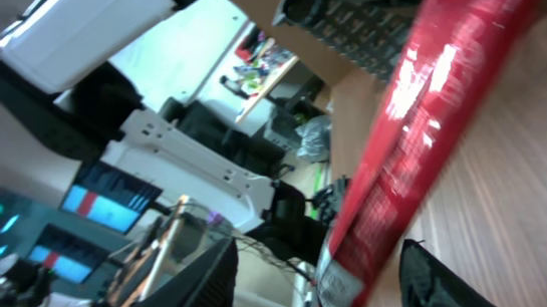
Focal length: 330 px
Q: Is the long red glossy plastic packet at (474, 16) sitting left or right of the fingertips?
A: right
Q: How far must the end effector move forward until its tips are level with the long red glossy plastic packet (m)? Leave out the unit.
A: 0.007
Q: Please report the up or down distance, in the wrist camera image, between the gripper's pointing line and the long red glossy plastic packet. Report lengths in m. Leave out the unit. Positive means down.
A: -0.065
